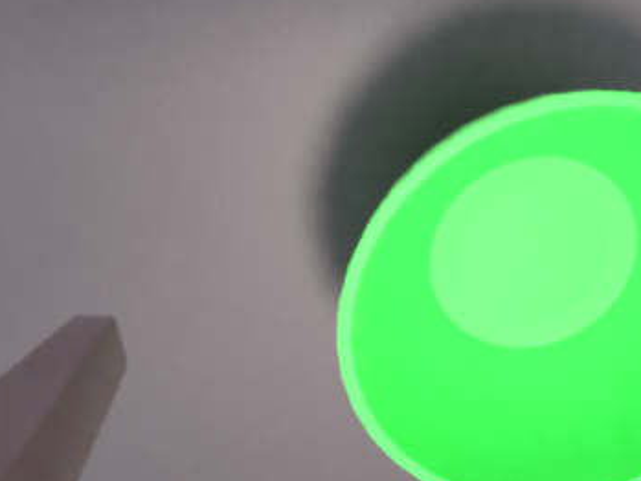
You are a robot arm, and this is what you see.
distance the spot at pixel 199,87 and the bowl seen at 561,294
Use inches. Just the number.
4.7
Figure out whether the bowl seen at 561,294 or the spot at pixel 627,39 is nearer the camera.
spot at pixel 627,39
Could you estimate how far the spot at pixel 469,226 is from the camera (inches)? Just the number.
8.1
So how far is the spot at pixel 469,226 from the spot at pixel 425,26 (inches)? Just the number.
2.2
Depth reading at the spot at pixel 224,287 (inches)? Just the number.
8.5
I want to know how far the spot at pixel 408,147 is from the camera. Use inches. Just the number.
7.8
